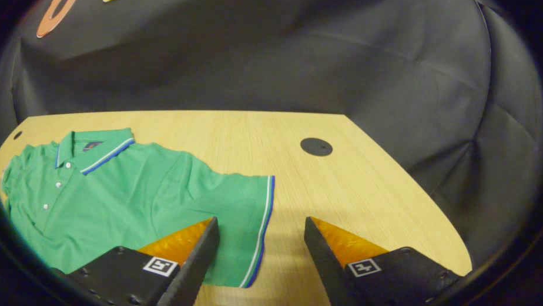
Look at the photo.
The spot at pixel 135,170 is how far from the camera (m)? Looks like 0.192 metres.
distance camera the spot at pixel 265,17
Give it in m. It's about 0.263 metres away.
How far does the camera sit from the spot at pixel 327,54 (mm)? About 322 millimetres.
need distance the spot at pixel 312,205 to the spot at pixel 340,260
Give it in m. ~0.112 metres
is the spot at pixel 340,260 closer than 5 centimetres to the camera Nope.
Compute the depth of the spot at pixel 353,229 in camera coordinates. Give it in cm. It's 16.5 centimetres away.
